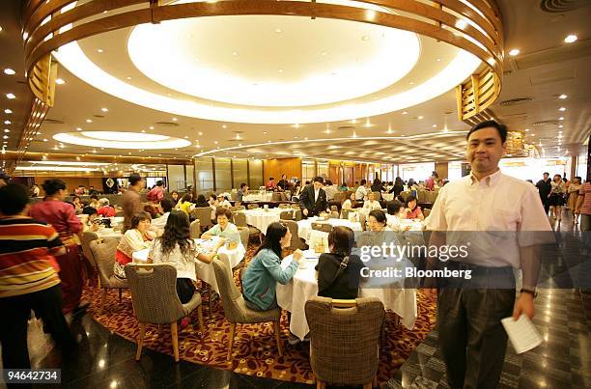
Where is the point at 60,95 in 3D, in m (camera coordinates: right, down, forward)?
(-4.76, -2.02, 5.45)

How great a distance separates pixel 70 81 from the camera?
477cm

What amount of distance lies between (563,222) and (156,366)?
12.3 metres

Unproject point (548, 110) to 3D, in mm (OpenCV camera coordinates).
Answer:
(6665, -2217, 7098)

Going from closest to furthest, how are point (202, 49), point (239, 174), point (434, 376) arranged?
point (434, 376)
point (202, 49)
point (239, 174)

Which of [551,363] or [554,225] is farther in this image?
[554,225]

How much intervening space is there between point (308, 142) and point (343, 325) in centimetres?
1177

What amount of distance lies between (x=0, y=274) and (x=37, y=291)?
0.27m

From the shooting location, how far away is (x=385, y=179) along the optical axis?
1393 inches

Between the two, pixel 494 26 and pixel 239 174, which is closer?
pixel 494 26

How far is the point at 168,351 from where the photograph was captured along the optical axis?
281 cm

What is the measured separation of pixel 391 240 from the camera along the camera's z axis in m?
3.51

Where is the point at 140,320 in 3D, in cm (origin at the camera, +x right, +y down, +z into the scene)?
(-150, 122, 260)

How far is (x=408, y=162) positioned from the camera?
30.1 m

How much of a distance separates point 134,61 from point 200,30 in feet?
5.01

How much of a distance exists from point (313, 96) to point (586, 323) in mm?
6805

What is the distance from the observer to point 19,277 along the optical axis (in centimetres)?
200

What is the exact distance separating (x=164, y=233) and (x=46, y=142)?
40.2ft

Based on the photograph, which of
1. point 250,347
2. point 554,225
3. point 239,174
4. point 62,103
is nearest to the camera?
point 250,347

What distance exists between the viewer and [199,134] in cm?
1032

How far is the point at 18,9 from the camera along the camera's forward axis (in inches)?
113

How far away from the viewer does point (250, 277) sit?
8.49ft

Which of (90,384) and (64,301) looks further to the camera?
(64,301)
